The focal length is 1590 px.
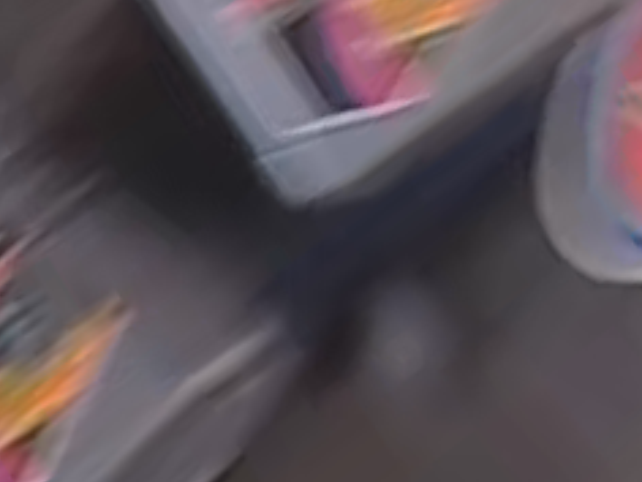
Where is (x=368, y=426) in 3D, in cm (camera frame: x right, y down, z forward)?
(1.5, 5.9, 50.4)

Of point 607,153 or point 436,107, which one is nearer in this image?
point 436,107

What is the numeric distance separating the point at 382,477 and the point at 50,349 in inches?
5.29

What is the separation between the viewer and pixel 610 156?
53.7 centimetres

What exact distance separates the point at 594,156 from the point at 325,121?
11.7 centimetres

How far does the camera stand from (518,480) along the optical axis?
51.5 centimetres

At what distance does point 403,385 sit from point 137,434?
11.1cm

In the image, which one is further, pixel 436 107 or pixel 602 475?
pixel 602 475

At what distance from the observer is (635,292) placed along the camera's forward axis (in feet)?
1.71

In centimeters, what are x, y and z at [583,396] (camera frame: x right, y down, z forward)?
(8.5, 5.0, 51.5)

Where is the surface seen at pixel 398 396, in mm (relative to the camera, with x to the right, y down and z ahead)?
(25, 49, 504)

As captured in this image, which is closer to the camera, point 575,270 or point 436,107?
point 436,107

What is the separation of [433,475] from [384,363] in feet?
0.14

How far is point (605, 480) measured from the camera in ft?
1.70

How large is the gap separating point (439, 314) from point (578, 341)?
0.05 m

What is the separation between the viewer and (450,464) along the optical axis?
20.16 inches

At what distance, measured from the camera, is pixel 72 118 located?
533 mm

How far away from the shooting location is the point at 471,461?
512mm

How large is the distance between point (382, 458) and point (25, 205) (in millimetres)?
143

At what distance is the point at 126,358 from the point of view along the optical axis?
0.42 m

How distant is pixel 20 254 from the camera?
436 millimetres
